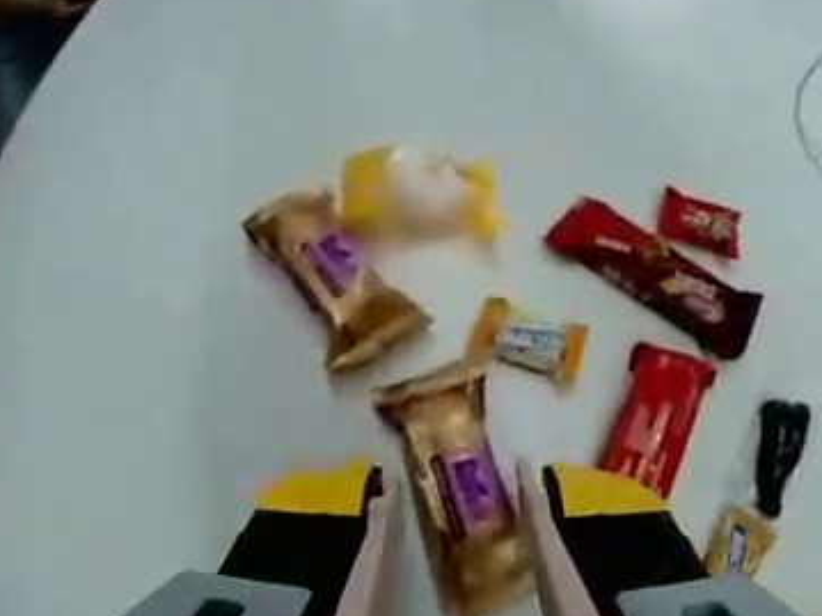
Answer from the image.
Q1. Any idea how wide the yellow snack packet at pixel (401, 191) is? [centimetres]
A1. Probably around 3.9 centimetres.

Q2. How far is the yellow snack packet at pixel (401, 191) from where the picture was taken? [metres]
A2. The camera is 0.194 metres from the yellow snack packet at pixel (401, 191).

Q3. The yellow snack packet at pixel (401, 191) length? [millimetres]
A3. I'd guess 65 millimetres.

